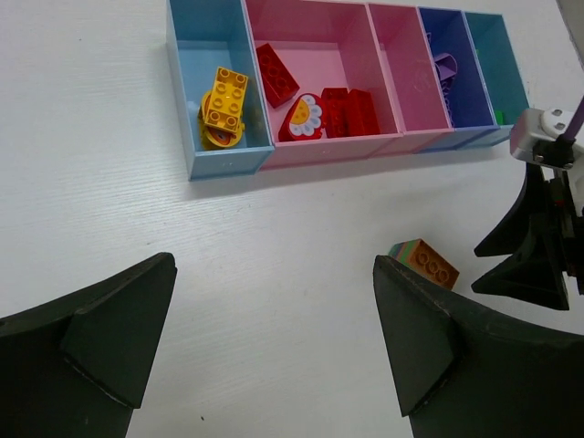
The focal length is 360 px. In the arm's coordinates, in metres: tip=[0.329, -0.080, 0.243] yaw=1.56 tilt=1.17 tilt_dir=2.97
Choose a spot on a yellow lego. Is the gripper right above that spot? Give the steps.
Yellow lego: pixel (222, 116)
Where the gripper would land: (203, 293)
Offset right in the image: about 0.001 m
Offset up in the image: about 0.167 m
Image right, in the arm's axes = (cos(yaw), sin(yaw)) = (cos(1.56), sin(1.56)) = (0.011, 1.000)
Image up, in the arm's axes = (-sin(yaw), cos(yaw)) = (-1.000, 0.011)
Move = offset right * image right + offset up * image up = 0.001 * (0.011, 1.000) + 0.167 * (-1.000, 0.011) = (-0.167, 0.003) m
Goal = tip + move = (0.329, -0.080) + (-0.167, 0.003) = (0.162, -0.077) m
Length of the move = sqrt((-0.167)^2 + 0.003^2) = 0.167 m
Lined up (within 0.02 m)? 0.167 >= 0.02, so no
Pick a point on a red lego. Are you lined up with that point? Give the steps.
Red lego: pixel (359, 109)
Where the gripper would land: (203, 293)
Offset right in the image: about 0.157 m
Offset up in the image: about 0.207 m
Image right, in the arm's axes = (cos(yaw), sin(yaw)) = (cos(1.56), sin(1.56)) = (0.011, 1.000)
Image up, in the arm's axes = (-sin(yaw), cos(yaw)) = (-1.000, 0.011)
Move = offset right * image right + offset up * image up = 0.157 * (0.011, 1.000) + 0.207 * (-1.000, 0.011) = (-0.205, 0.159) m
Goal = tip + move = (0.329, -0.080) + (-0.205, 0.159) = (0.124, 0.079) m
Length of the move = sqrt((-0.205)^2 + 0.159^2) = 0.259 m
Lined up (within 0.02 m)? 0.259 >= 0.02, so no
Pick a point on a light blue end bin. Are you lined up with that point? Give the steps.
Light blue end bin: pixel (207, 36)
Where the gripper would land: (203, 293)
Offset right in the image: about -0.016 m
Offset up in the image: about 0.284 m
Image right, in the arm's axes = (cos(yaw), sin(yaw)) = (cos(1.56), sin(1.56)) = (0.011, 1.000)
Image up, in the arm's axes = (-sin(yaw), cos(yaw)) = (-1.000, 0.011)
Move = offset right * image right + offset up * image up = -0.016 * (0.011, 1.000) + 0.284 * (-1.000, 0.011) = (-0.284, -0.013) m
Goal = tip + move = (0.329, -0.080) + (-0.284, -0.013) = (0.045, -0.093) m
Length of the move = sqrt((-0.284)^2 + (-0.013)^2) = 0.284 m
Lined up (within 0.02 m)? 0.284 >= 0.02, so no
